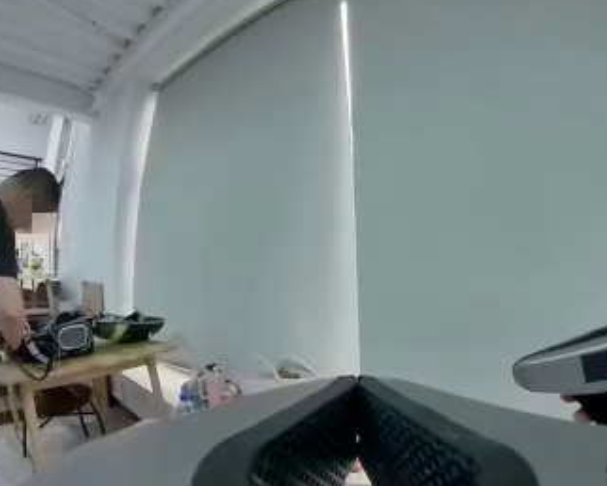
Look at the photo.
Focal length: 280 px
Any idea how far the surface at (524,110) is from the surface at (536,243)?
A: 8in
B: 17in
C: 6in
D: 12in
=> B
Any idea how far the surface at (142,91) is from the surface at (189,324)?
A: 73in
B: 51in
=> A
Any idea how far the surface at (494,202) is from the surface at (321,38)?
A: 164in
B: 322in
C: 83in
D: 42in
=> D
